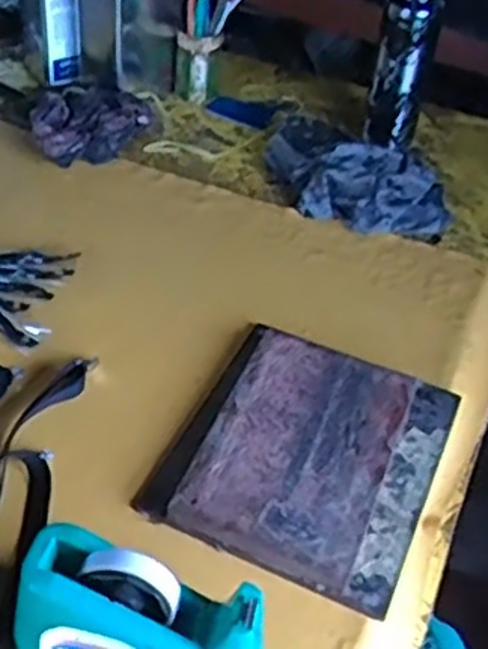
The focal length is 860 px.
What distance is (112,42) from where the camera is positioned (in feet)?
4.431

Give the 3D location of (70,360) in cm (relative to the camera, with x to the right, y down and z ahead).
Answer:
(-19.3, 4.0, 93.8)

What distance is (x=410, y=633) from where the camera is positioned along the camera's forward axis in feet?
2.562

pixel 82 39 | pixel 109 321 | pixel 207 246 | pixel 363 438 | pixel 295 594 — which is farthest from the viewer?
pixel 82 39

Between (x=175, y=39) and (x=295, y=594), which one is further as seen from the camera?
(x=175, y=39)

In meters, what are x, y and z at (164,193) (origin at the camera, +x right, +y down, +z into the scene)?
(-0.110, -0.183, 1.183)

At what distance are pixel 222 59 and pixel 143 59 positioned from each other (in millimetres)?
148

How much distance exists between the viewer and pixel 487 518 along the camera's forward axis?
5.628ft

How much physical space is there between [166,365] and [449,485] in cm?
32.9

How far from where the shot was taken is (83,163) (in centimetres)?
125.7

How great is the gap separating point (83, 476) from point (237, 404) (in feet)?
0.577

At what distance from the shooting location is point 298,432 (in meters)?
0.873

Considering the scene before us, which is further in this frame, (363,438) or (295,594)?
(363,438)

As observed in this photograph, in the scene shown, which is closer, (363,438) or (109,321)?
(363,438)

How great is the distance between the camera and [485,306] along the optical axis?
42.84 inches

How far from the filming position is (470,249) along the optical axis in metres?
1.177

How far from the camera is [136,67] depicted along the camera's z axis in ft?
4.677

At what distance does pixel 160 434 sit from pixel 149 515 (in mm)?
115

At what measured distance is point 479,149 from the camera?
4.503ft

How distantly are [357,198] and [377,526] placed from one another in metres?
0.511

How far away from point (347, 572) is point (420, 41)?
0.789 m

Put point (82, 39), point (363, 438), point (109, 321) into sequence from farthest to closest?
point (82, 39)
point (109, 321)
point (363, 438)

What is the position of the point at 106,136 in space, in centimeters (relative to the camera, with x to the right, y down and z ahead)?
(-20.0, -27.3, 122.4)
